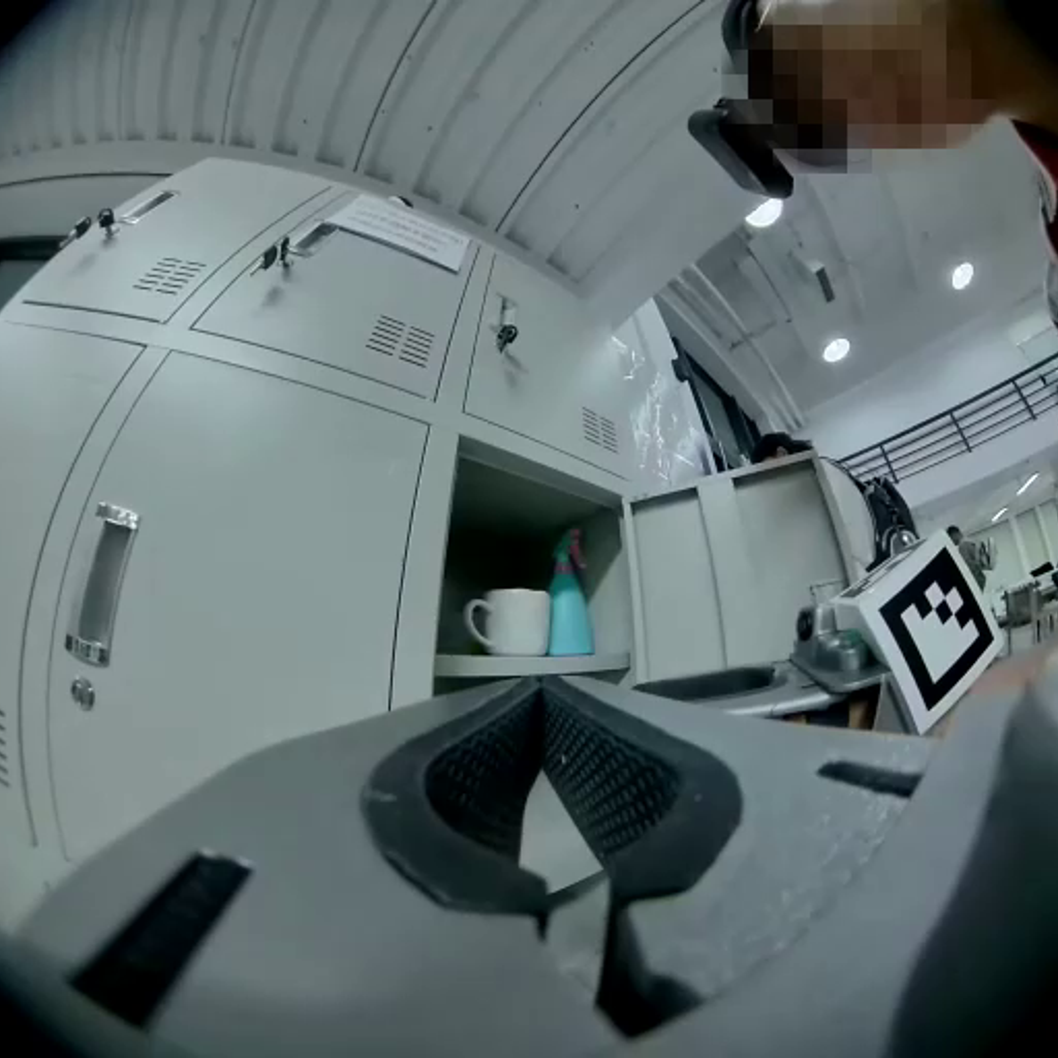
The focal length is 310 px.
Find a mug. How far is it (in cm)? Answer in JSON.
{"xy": [517, 612], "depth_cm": 40.7}
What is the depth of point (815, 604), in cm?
26.1
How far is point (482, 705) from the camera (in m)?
0.087
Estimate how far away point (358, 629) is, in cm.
20.2
